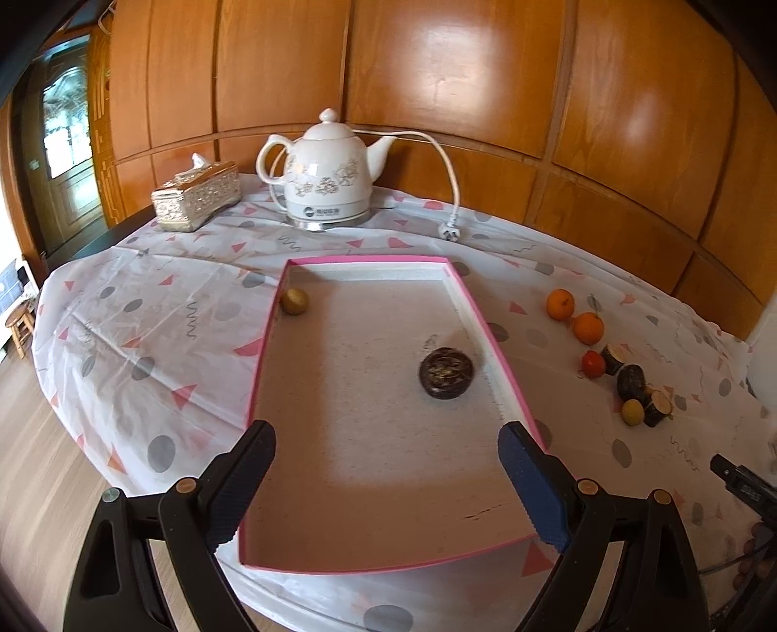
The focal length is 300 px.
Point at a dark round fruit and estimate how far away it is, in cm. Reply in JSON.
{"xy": [446, 372], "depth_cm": 21.8}
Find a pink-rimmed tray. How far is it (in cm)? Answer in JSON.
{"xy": [384, 475], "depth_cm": 17.9}
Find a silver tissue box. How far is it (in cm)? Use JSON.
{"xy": [184, 202], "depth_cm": 40.6}
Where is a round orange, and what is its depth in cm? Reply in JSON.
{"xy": [559, 304], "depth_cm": 31.3}
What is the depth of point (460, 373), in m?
0.22
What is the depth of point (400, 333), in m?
0.28
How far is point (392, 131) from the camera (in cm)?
45.0
